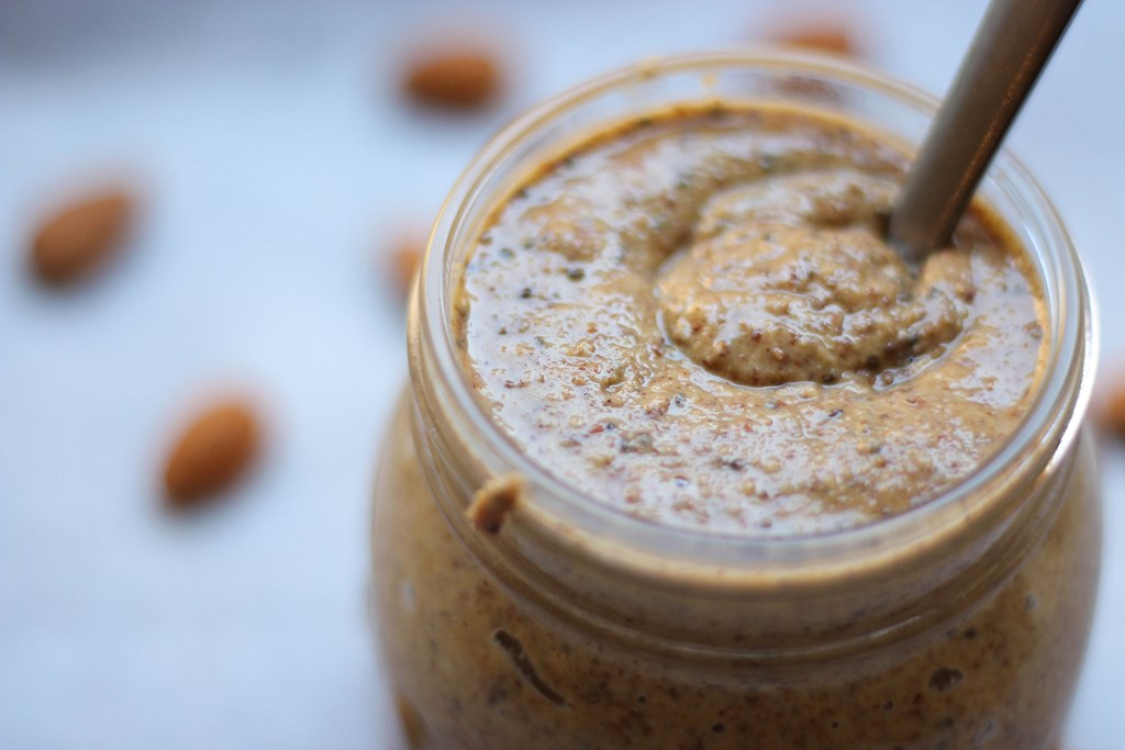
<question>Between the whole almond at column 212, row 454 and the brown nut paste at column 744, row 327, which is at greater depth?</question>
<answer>whole almond</answer>
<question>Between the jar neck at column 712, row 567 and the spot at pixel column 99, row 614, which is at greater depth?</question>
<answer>spot at pixel column 99, row 614</answer>
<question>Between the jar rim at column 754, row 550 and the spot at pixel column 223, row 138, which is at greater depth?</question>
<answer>spot at pixel column 223, row 138</answer>
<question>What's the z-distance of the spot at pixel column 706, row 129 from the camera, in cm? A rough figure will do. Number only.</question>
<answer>25</answer>
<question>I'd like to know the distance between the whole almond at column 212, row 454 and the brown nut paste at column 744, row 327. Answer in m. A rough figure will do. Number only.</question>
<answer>0.13</answer>
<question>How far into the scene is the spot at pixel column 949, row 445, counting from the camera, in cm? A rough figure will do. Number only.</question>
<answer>21</answer>
